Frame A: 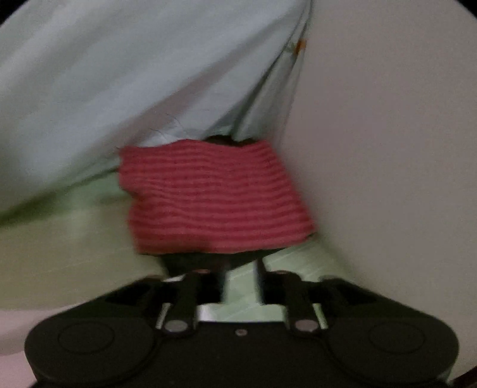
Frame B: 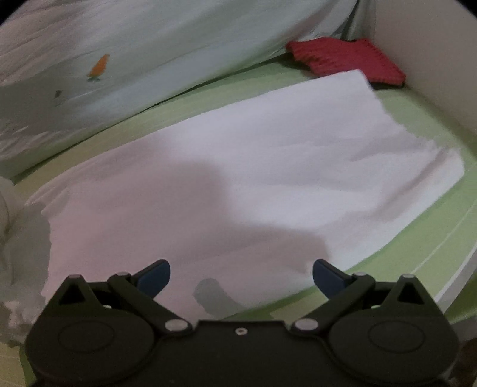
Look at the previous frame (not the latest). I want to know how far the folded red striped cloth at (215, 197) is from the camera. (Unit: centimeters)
30.0cm.
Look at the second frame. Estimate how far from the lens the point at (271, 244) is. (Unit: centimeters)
20.0cm.
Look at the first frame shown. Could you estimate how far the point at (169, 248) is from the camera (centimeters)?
25.2cm.
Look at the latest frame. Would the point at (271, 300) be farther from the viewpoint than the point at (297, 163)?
Nope.
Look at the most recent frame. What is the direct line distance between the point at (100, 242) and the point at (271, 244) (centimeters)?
19.8cm.
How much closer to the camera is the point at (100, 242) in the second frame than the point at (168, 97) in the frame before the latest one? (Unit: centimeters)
7.6cm.
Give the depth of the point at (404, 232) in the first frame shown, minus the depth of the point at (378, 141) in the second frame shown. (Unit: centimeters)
-4.1cm.
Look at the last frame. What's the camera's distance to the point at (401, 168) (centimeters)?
24.1cm.
